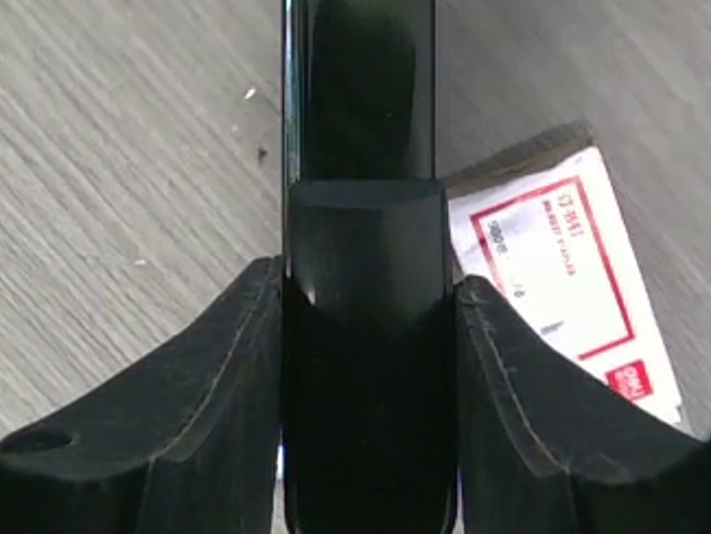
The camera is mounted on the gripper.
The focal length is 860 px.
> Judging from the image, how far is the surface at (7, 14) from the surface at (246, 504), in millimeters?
About 141 millimeters.
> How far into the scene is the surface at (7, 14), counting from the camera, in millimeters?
About 196 millimeters.
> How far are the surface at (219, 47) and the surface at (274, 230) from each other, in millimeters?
About 46 millimeters.
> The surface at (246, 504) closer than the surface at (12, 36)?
Yes.
